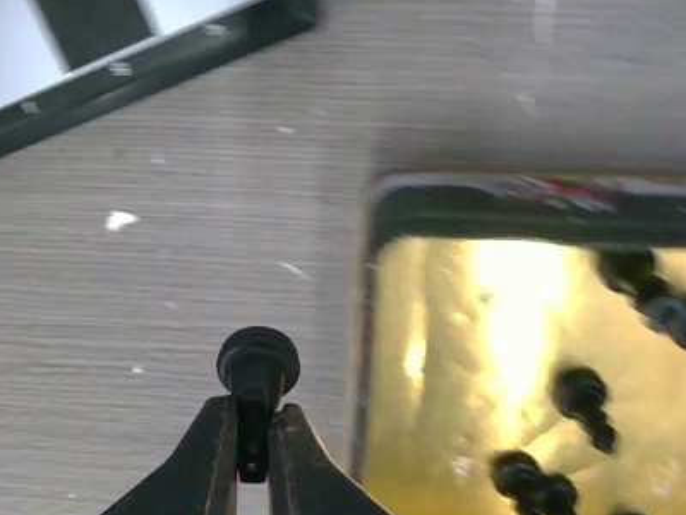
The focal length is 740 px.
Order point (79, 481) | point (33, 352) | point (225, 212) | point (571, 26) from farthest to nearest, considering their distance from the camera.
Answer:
point (79, 481)
point (33, 352)
point (225, 212)
point (571, 26)

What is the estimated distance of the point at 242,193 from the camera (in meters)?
0.258

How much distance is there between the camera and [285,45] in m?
0.238

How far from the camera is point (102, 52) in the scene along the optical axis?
0.221m

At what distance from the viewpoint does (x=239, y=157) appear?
0.253m

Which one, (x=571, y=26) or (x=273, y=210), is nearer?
(x=571, y=26)

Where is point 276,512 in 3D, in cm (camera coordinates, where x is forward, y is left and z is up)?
(8.4, 0.8, -3.0)

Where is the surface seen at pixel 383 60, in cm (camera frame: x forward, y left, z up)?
(24.1, -1.2, 6.1)

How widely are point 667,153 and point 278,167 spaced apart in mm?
126

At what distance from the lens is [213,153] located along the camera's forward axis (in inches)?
9.91

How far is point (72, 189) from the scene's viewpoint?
25.6cm

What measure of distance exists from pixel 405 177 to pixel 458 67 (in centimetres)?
3.7

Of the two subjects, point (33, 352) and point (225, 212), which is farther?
point (33, 352)

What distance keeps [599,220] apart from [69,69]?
0.162 m

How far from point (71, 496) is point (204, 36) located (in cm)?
21.2

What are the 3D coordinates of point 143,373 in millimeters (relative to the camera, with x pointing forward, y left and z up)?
(288, 80, -46)

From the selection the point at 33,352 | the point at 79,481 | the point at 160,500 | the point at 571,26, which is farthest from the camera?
the point at 79,481

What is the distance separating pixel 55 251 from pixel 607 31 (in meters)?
0.198

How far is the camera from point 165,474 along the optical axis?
9.6 cm

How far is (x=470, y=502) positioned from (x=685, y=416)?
3.51 inches

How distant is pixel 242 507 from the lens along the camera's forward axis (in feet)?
0.285

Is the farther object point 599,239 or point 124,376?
point 124,376

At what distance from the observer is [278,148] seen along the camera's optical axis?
0.825 ft
